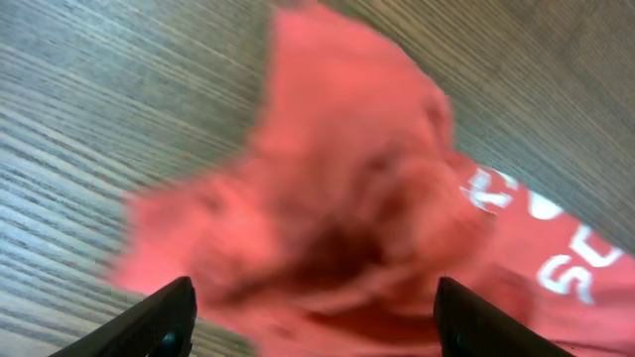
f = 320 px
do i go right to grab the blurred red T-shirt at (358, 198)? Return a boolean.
true

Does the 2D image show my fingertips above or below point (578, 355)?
above

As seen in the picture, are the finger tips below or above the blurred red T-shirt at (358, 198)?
below

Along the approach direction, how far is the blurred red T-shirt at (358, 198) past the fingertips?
8.8 cm

